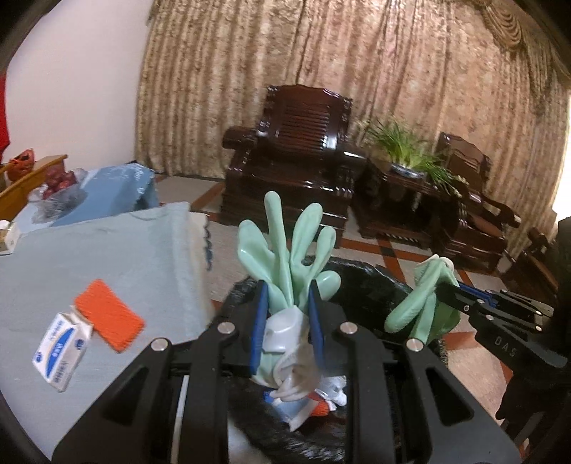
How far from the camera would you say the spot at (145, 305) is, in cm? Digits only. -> 26.6
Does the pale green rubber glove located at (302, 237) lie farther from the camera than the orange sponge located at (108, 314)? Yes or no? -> No
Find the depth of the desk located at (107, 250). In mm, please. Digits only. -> 334
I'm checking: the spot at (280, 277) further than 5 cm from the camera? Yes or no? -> Yes
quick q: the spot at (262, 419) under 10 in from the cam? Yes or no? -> Yes
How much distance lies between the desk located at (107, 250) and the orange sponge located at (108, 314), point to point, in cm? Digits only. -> 18.0
